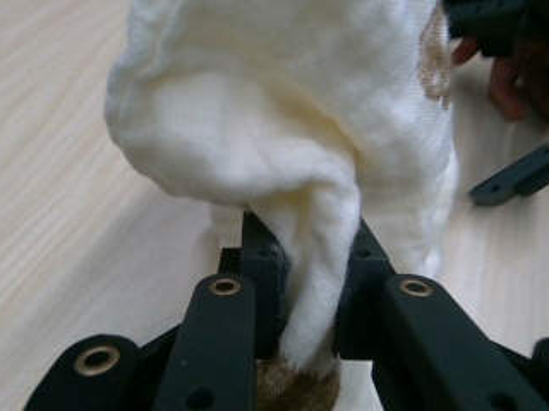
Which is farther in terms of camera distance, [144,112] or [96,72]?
[96,72]

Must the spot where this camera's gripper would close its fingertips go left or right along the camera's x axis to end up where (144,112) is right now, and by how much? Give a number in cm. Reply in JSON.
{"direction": "left", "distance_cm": 3.3}

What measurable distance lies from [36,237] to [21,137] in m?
0.067

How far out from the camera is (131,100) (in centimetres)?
7.7

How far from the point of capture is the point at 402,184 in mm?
90

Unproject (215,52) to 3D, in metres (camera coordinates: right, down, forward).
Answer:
(-0.012, -0.031, 0.075)

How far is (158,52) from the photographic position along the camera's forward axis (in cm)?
7.3

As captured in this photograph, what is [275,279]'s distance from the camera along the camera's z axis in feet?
0.259

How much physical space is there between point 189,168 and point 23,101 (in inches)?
7.72

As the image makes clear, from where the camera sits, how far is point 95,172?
0.191 meters

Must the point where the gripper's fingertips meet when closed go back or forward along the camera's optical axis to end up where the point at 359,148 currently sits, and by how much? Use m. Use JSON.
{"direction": "back", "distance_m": 0.032}

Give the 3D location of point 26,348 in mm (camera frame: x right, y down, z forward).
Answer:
(-97, 56, 141)

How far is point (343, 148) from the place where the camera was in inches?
3.22

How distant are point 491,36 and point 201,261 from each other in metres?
0.204

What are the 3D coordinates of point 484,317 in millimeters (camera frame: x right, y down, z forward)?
(95, 51, 171)

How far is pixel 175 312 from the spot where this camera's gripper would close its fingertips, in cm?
7.5

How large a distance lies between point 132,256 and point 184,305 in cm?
3.4

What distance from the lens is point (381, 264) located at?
78mm

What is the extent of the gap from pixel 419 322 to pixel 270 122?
48 millimetres

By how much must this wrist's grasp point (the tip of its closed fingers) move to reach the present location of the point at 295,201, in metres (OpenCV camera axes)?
(-0.002, -0.009, -0.029)

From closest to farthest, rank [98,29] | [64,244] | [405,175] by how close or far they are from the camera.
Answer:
[405,175]
[64,244]
[98,29]

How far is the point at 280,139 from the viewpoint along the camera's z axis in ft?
0.260

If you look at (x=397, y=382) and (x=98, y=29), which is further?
(x=98, y=29)

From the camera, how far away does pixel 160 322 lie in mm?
153

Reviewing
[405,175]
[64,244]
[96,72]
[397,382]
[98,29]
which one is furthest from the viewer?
[98,29]

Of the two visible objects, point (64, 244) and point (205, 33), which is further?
point (64, 244)

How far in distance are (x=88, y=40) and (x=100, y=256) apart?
0.171 meters
